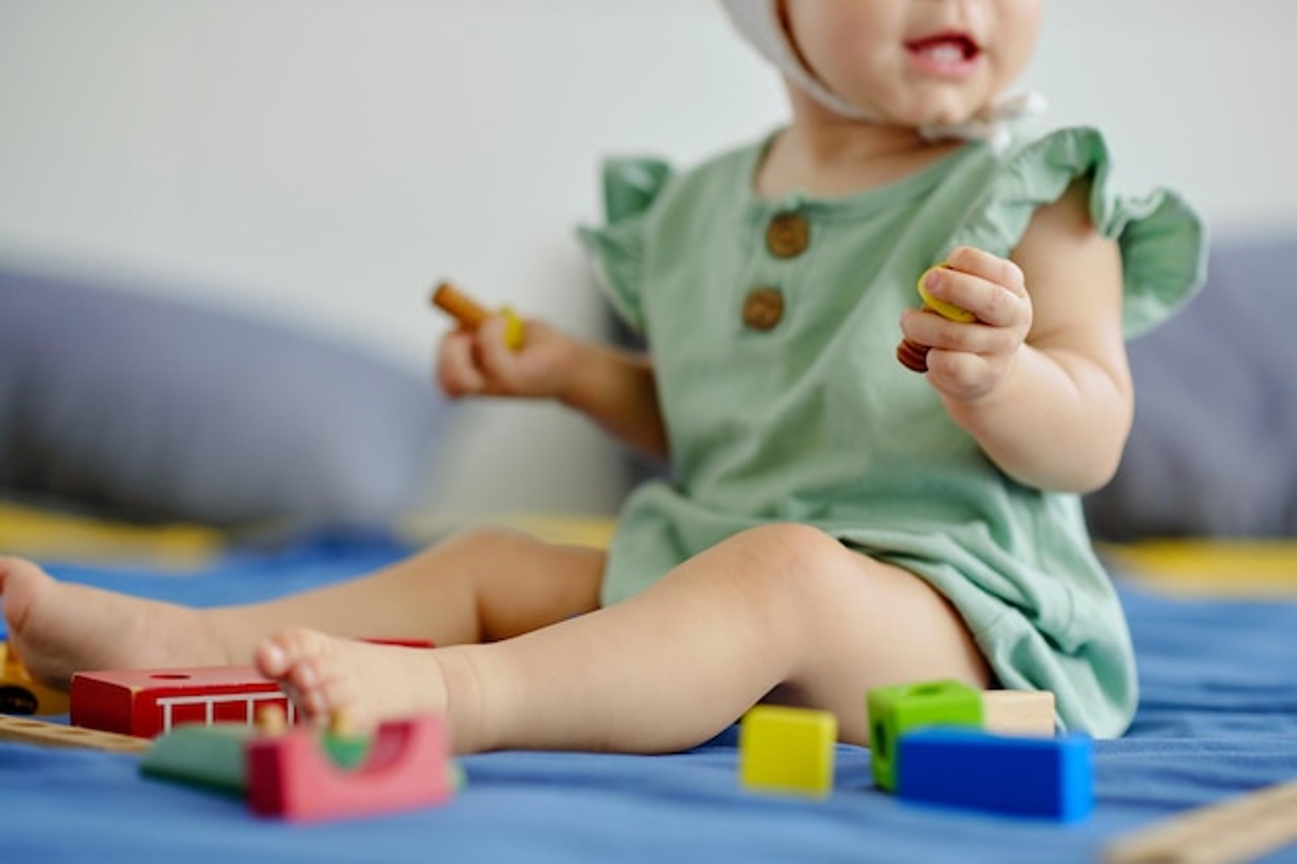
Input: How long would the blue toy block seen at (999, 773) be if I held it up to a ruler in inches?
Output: 2.5
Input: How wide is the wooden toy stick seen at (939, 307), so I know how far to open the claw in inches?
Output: 0.9
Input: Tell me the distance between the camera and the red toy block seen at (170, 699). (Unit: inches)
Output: 39.1
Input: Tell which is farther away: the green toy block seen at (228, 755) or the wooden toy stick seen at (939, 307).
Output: wooden toy stick
